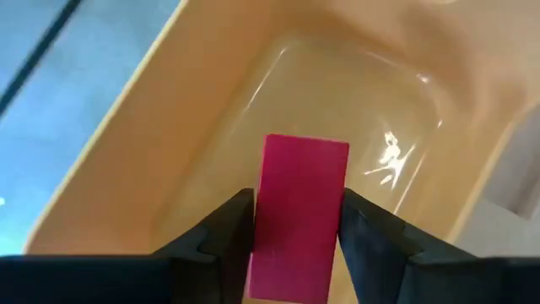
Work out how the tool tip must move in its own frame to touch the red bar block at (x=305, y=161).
0 cm to the right, then 2 cm up, then 1 cm back
